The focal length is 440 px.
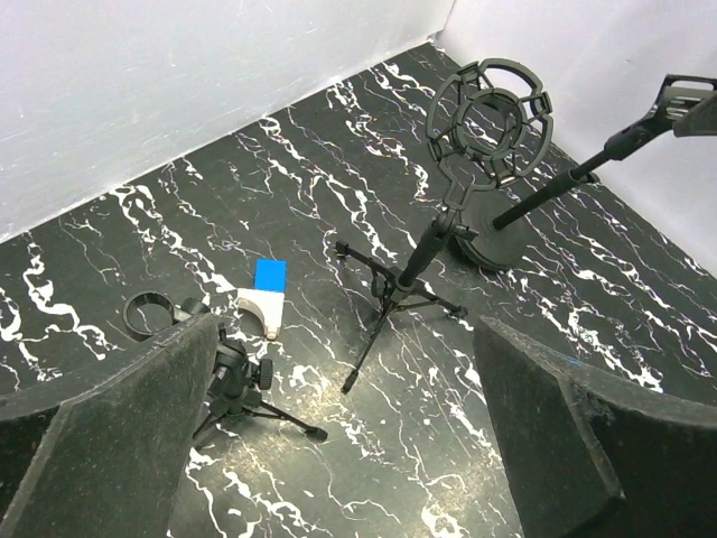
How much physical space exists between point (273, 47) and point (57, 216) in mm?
331

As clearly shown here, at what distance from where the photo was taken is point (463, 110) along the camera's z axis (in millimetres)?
325

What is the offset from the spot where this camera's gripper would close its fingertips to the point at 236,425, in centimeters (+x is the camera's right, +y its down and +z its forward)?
(-11.1, 13.3, 28.5)

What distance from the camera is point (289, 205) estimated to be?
56.8 centimetres

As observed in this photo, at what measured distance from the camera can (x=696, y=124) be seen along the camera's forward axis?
0.356 metres

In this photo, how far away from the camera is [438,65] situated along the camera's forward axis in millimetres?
769

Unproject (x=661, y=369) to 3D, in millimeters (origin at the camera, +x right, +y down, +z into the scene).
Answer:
(405, 126, 564)

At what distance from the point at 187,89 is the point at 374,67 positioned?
34.7 centimetres

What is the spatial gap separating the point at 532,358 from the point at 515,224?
54.6 centimetres

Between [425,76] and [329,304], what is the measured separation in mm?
463

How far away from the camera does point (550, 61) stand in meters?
0.696

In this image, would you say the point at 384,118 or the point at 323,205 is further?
the point at 384,118

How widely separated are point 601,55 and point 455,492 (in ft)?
2.083

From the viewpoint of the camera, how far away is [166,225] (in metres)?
0.520

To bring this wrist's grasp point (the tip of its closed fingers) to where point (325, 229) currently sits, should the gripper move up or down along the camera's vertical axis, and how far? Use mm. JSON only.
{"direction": "up", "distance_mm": 74}

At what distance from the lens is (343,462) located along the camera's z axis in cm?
43.8

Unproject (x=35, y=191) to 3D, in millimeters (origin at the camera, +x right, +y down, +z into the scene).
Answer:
(-334, -87, 460)

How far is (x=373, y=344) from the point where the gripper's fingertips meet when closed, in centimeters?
36.0

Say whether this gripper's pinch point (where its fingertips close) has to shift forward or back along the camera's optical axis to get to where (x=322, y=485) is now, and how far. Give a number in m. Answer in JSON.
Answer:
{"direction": "forward", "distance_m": 0.275}

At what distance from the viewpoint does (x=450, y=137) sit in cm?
34.0

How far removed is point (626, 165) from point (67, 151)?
30.45 inches

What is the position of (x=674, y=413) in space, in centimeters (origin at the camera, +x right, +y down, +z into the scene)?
(5.1, 2.2, 6.9)

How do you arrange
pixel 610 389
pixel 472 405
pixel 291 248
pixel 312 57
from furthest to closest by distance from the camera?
pixel 312 57 > pixel 291 248 > pixel 472 405 > pixel 610 389

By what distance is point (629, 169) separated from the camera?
2.264 ft

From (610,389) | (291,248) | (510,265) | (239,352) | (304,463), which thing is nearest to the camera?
(610,389)

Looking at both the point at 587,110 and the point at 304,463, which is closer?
the point at 304,463

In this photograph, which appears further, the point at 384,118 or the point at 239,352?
the point at 384,118
